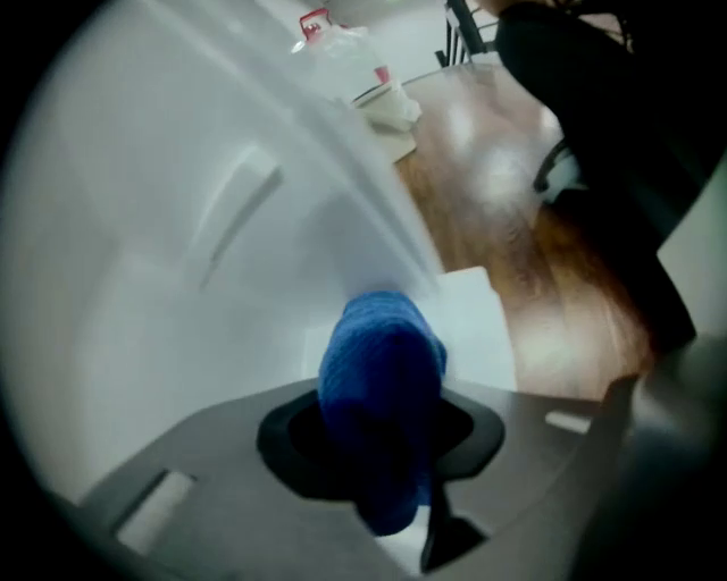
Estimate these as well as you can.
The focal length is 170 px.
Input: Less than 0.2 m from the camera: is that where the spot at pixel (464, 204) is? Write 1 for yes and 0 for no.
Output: 0
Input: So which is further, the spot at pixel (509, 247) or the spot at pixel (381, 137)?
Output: spot at pixel (381, 137)
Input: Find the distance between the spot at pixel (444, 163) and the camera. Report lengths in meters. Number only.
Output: 0.301
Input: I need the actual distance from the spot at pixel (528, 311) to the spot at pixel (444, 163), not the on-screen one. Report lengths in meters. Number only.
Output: 0.328
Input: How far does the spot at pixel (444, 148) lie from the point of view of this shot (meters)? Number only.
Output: 0.319
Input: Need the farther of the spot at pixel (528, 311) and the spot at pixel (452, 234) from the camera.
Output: spot at pixel (452, 234)
